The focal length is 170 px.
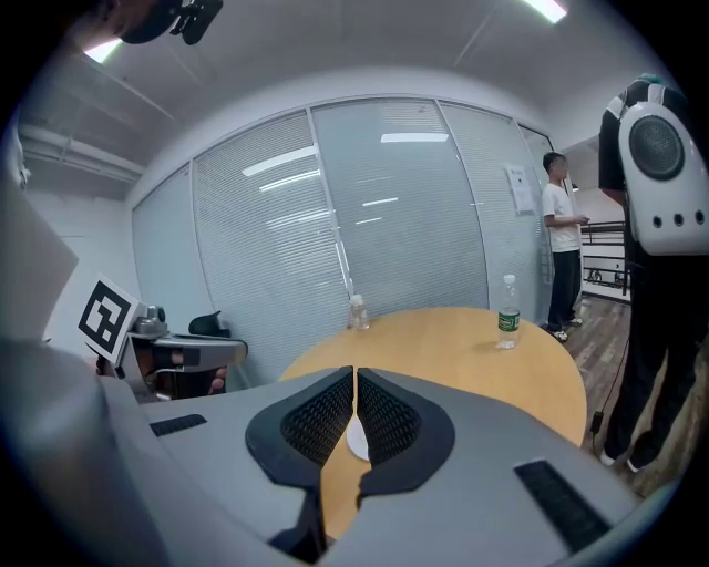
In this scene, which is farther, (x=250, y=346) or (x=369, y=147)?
(x=250, y=346)

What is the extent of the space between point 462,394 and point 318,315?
108.6 centimetres

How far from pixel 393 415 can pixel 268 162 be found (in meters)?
1.430

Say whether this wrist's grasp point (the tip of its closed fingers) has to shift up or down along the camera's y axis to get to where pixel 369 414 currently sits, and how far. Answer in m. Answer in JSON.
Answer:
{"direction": "down", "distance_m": 0.023}

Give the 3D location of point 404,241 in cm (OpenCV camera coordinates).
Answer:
(32.1, -27.9, 107.4)

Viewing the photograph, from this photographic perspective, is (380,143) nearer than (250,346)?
Yes

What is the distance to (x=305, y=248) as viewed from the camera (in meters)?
1.039

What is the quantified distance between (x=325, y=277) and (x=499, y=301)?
1449 mm

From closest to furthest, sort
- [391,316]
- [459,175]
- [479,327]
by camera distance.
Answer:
[479,327], [391,316], [459,175]

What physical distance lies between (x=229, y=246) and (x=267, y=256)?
12.23 inches

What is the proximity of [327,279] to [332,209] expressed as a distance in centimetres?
45.5

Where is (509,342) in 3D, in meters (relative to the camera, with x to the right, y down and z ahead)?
(0.465, 0.181, 0.390)

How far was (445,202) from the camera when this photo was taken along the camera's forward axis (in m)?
1.063

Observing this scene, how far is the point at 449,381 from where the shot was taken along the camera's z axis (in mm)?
368

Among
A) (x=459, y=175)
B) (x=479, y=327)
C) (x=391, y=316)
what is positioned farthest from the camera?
(x=459, y=175)

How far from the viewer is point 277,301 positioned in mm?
1062

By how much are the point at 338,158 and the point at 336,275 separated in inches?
31.59

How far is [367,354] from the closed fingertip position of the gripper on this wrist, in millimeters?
555

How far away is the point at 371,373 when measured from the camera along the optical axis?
0.094 metres

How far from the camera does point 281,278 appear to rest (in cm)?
104.9

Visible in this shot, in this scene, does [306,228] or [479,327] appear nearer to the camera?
[479,327]

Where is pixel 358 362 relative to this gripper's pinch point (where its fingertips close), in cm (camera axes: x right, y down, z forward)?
(1.3, 23.3, 46.6)

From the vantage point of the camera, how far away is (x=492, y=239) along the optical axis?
1.123 m

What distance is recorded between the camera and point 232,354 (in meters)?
0.158

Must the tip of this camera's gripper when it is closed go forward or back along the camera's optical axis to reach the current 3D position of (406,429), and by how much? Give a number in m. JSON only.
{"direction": "back", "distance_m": 0.051}

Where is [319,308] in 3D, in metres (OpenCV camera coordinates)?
(-0.247, 0.164, 1.088)

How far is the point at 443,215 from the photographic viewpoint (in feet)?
3.519
